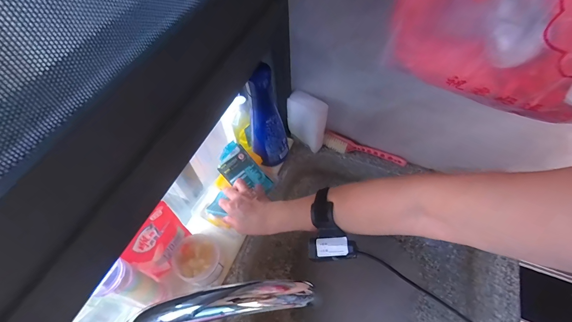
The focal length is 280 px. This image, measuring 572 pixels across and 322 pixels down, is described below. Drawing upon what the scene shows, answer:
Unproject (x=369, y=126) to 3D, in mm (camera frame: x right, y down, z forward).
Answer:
(200, -83, 665)

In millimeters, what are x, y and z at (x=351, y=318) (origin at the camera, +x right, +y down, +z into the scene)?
(167, 400, 706)

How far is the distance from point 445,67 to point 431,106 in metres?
0.285

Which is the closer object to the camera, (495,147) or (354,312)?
(495,147)

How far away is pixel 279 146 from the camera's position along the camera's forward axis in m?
0.641

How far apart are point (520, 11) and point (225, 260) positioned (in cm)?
54.6

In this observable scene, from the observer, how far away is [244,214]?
18.92 inches

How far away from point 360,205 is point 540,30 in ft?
0.811

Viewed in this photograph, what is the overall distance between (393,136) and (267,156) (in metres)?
0.305

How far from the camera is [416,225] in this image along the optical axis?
34.2cm

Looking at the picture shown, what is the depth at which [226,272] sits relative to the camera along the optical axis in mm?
544

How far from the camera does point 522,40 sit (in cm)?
23.8

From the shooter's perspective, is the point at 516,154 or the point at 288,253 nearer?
the point at 516,154

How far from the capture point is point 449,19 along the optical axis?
257 millimetres

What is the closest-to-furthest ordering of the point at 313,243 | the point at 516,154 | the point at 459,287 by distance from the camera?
the point at 313,243, the point at 516,154, the point at 459,287

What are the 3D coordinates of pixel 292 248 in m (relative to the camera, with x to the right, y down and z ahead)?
(0.017, 0.244, 0.775)

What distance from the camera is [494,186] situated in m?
0.270

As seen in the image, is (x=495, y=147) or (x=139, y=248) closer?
(x=139, y=248)

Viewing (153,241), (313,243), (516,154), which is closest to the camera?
(313,243)

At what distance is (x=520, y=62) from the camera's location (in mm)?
247

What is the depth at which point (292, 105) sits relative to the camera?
63.8 centimetres

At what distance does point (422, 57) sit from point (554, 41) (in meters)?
0.101

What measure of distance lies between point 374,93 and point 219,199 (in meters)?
0.396
